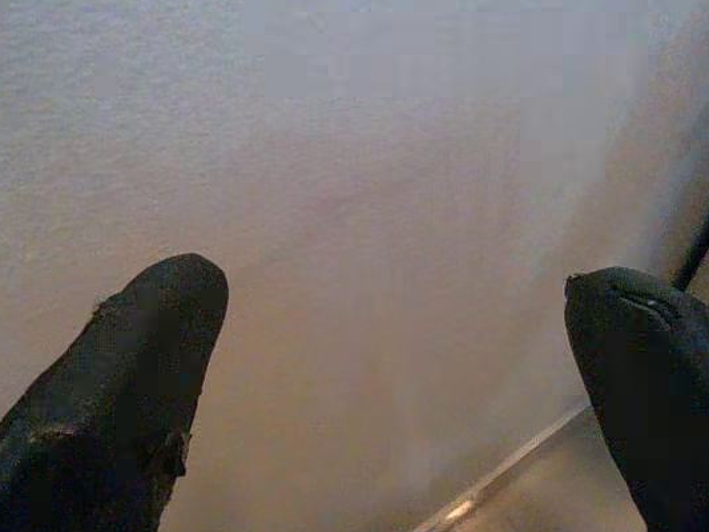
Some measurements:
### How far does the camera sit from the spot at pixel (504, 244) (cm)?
Around 38.5 cm.

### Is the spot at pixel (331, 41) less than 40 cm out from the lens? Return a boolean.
True

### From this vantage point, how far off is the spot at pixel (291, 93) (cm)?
The spot at pixel (291, 93) sits about 20.7 cm away.

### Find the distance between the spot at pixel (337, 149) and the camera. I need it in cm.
It's roughly 23.9 cm from the lens.

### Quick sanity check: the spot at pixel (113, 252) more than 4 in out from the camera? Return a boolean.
True

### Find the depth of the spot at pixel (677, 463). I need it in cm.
Estimated at 7.1 cm.

